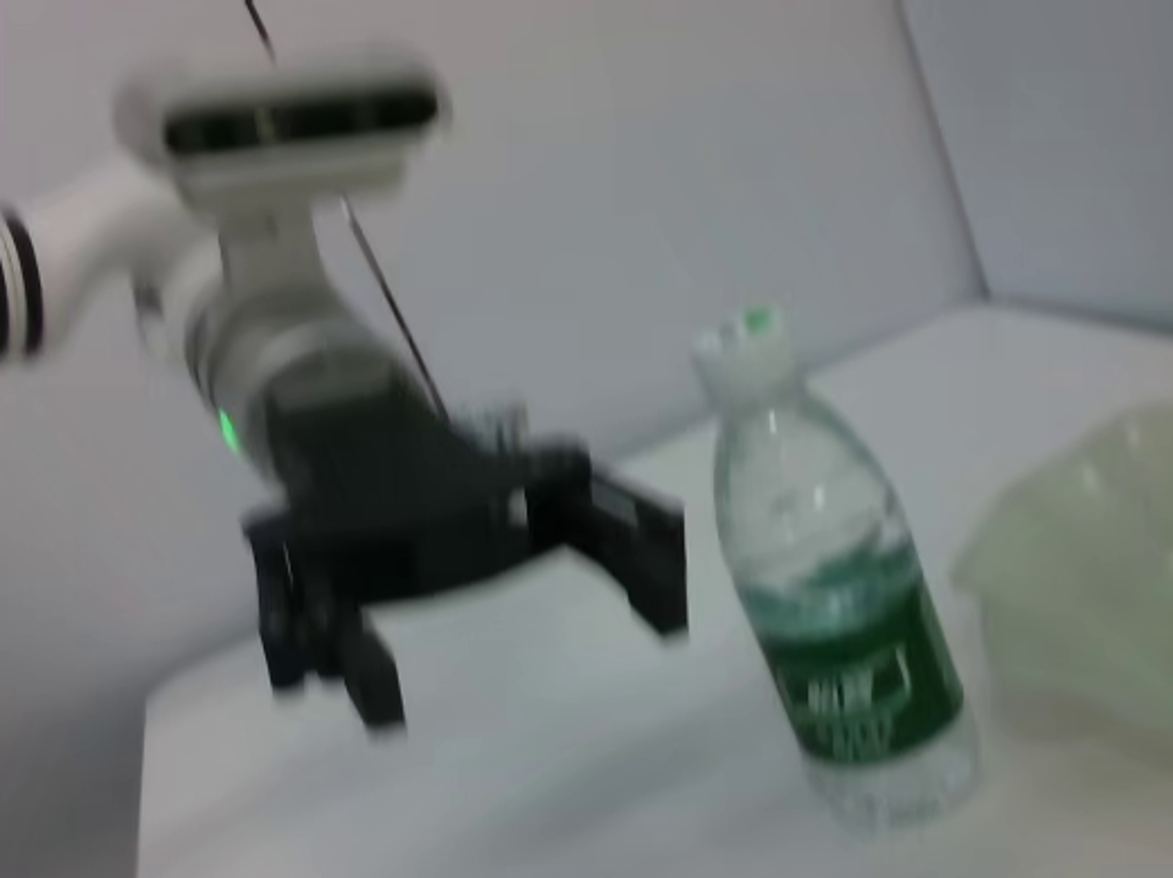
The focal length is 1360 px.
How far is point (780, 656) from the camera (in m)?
0.44
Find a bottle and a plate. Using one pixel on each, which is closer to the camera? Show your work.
Bottle: at (843, 611), depth ~ 42.1 cm
Plate: at (1169, 611), depth ~ 50.6 cm
Depths: 42.1 < 50.6
Closer: bottle
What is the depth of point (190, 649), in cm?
85.2
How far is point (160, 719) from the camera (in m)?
0.78
